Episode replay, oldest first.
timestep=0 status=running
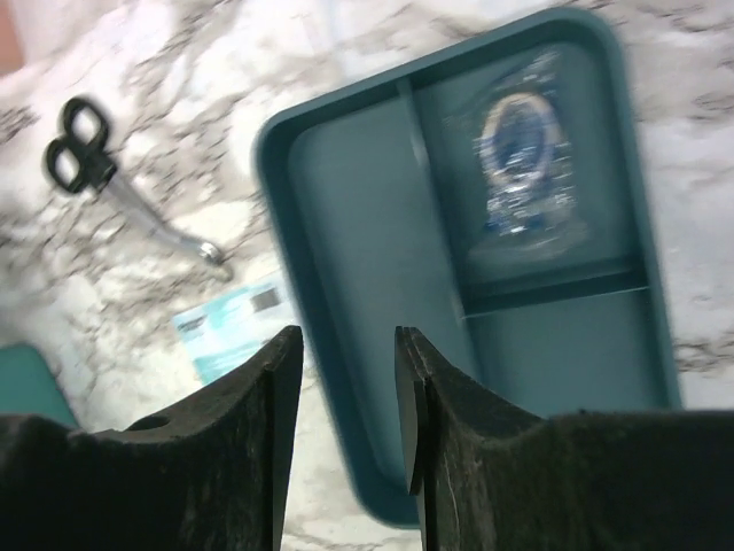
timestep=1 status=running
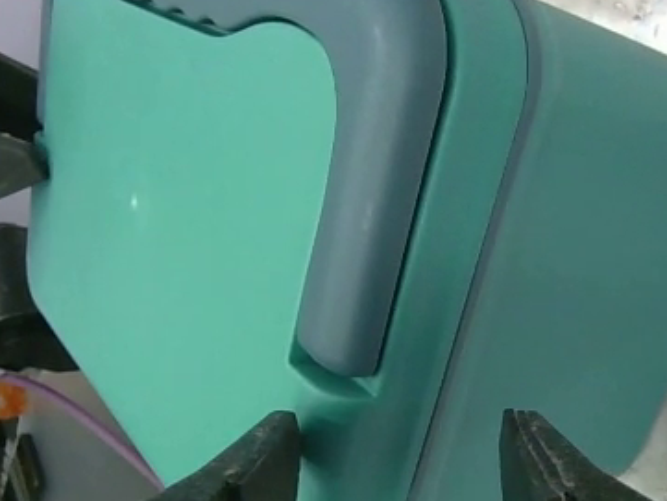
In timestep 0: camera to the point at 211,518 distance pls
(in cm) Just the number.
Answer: 6.3
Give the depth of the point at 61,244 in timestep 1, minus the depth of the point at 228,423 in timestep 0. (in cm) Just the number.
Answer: 19.9
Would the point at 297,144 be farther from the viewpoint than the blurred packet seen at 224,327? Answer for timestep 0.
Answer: No
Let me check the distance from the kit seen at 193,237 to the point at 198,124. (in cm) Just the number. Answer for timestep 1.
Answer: 2.7
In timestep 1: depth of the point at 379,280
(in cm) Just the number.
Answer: 13.9
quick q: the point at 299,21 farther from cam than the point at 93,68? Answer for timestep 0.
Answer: No
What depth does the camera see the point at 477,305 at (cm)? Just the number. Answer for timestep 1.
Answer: 15.1
